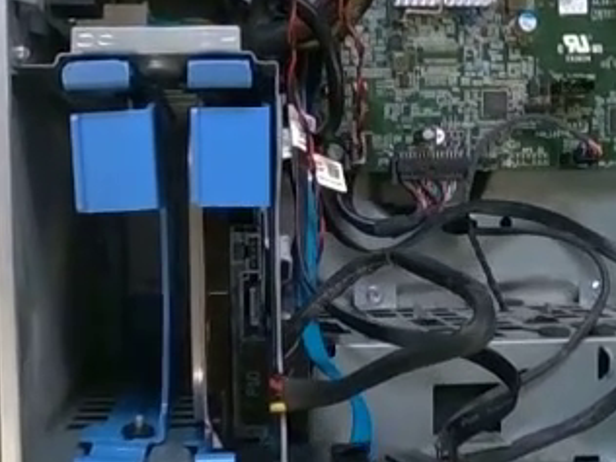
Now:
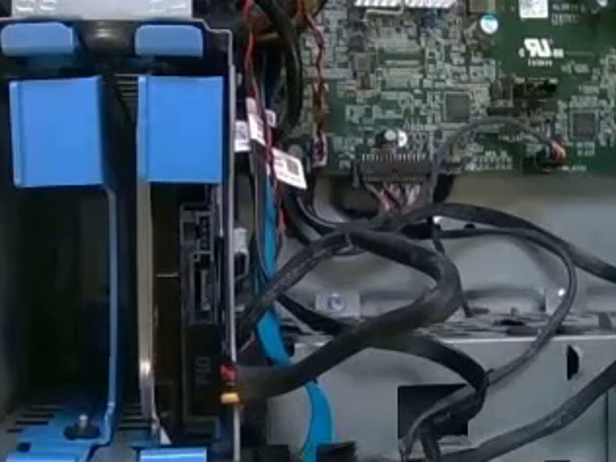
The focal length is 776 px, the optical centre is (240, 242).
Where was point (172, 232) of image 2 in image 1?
[223, 252]
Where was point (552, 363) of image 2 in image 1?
[584, 364]
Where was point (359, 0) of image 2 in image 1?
[398, 0]
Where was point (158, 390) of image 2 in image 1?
[211, 398]
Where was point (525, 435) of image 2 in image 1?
[555, 433]
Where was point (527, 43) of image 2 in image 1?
[565, 40]
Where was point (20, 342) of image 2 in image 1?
[76, 340]
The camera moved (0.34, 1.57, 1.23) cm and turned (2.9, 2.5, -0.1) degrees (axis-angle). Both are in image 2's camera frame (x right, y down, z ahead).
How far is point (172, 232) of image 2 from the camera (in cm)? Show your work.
In image 1: (223, 252)
Lens distortion: small
Without the rotation = (223, 252) rotated by (-2.9, -2.5, 0.1) degrees = (189, 291)
Parallax in y = 291 - 232 = 59 px
Pixels from centre = 291 - 242 = 49 px
Depth = (focal length * move down - pixels from centre * move ahead) / parallax = (776 * 1.57 - 49 * 1.23) / 59 = (1218.32 - 60.27) / 59 = 1158.05 / 59 = 19.6 cm
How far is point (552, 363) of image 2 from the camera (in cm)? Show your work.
In image 1: (584, 364)
Lens distortion: small
Without the rotation = (584, 364) rotated by (-2.9, -2.5, 0.1) degrees = (547, 403)
Parallax in y = 403 - 363 = 40 px
Pixels from centre = 403 - 242 = 161 px
Depth = (focal length * move down - pixels from centre * move ahead) / parallax = (776 * 1.57 - 161 * 1.23) / 40 = (1218.32 - 198.03) / 40 = 1020.29 / 40 = 25.5 cm
